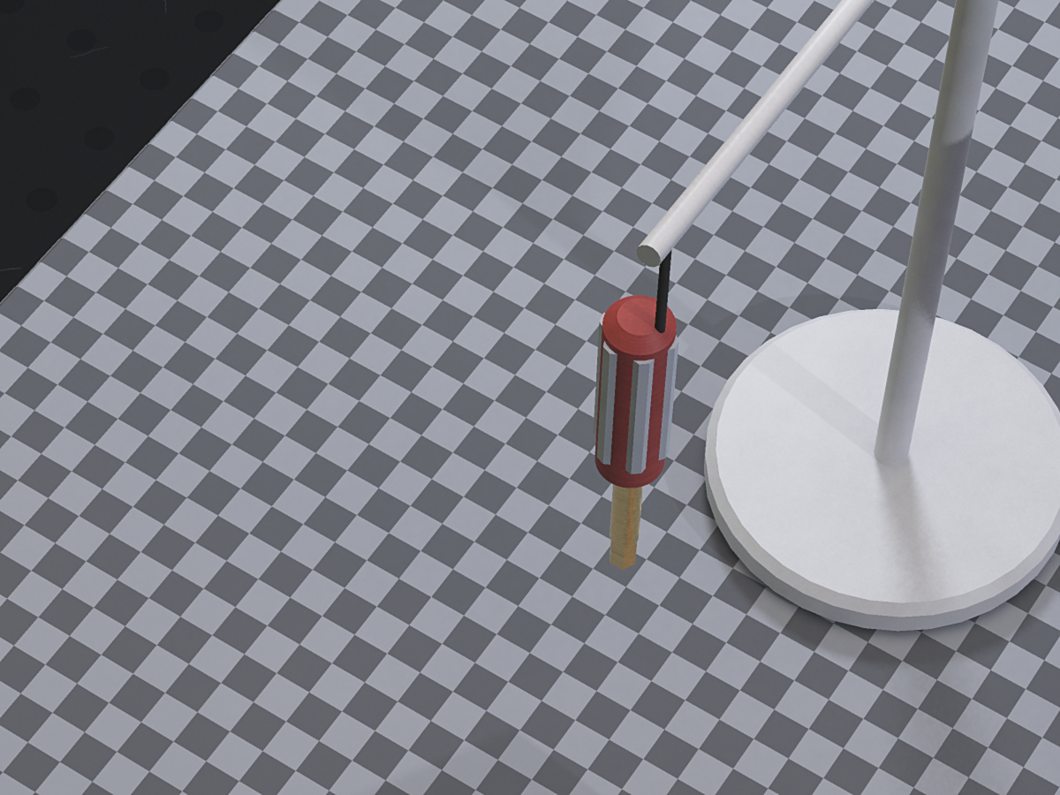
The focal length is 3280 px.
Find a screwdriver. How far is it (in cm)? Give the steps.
Pixel: (632, 411)
Endpoints: (594, 430), (670, 434)
Apparent size = √((670 − 594)² + (434 − 430)²) = 76 px
Real size ≈ 1.7 cm
Distance from the camera = focal length × real size ÷ apparent size = 3280 × 1.7 ÷ 76 = 73.4 cm
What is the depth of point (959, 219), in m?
1.06
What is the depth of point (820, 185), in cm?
106.4
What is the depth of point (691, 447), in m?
1.00
